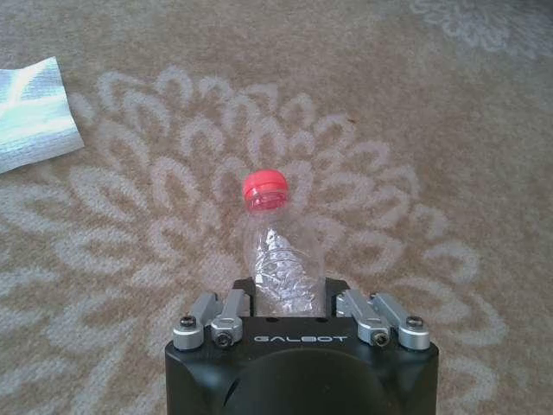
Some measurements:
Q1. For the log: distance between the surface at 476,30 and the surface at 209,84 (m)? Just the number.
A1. 0.45

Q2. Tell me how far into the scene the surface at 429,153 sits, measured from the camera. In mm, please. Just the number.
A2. 356

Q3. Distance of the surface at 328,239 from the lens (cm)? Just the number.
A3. 28

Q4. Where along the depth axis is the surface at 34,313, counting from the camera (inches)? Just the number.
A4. 8

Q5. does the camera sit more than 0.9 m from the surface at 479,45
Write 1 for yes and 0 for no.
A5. 0

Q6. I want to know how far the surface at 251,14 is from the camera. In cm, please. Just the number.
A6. 43

